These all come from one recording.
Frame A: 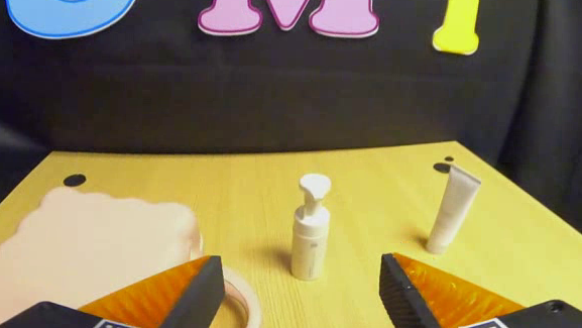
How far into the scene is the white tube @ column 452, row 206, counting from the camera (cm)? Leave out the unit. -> 41.1
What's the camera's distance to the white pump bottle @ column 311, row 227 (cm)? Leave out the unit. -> 37.1
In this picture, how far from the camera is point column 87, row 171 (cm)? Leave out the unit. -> 62.3
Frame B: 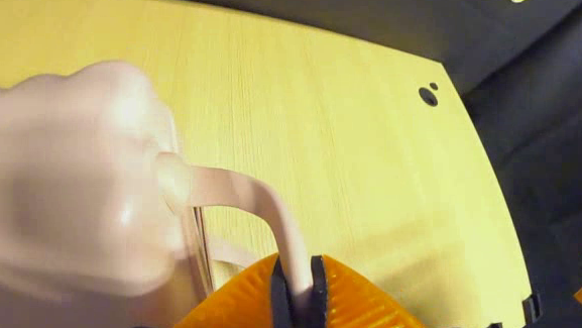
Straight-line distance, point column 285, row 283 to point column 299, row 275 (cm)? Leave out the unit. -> 0.6
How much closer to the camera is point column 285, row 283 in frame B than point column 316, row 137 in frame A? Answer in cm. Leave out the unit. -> 61.9
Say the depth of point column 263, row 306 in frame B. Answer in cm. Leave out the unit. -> 10.2
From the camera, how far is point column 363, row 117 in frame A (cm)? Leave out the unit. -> 73.0
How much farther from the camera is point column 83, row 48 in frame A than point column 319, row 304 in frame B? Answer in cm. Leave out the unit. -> 39.7
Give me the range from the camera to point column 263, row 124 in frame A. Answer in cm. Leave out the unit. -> 68.6
